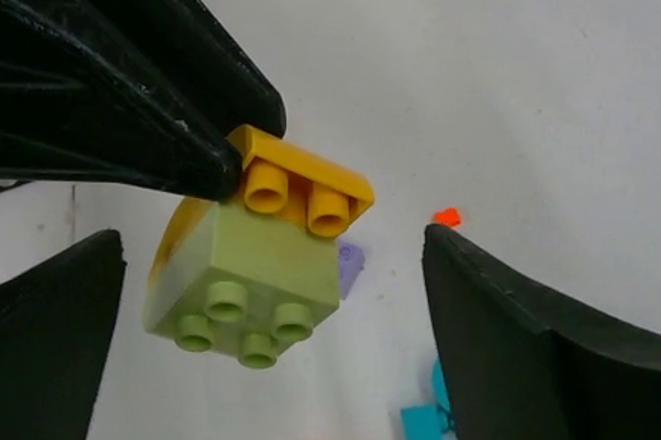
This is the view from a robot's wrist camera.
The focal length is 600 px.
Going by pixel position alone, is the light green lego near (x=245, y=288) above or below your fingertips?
Below.
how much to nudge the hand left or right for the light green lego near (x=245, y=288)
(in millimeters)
Left 5 mm.
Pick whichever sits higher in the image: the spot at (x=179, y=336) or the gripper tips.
The gripper tips.
